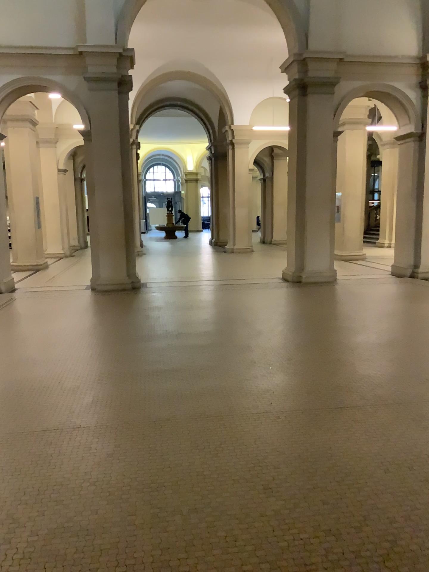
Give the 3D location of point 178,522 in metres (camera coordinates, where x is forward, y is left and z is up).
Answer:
(2.37, 0.17, -1.22)

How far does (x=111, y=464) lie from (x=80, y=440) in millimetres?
428

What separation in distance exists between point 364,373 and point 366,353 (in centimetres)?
53

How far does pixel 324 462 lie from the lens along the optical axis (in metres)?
2.91

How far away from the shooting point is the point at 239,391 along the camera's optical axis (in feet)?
13.4

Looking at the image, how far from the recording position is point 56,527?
2342 mm

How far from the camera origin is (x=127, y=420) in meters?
3.54

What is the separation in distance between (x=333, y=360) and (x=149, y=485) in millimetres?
2595

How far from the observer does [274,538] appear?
7.40ft

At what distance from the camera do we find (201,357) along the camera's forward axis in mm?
4875

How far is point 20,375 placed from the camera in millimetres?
4449

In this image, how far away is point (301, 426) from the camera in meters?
3.40

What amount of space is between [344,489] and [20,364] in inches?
134

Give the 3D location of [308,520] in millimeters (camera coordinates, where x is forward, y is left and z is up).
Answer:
(2377, -475, -1208)

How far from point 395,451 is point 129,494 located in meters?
1.67

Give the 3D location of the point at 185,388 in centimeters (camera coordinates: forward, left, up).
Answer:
(413, 25, -95)

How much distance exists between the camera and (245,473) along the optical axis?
281 centimetres
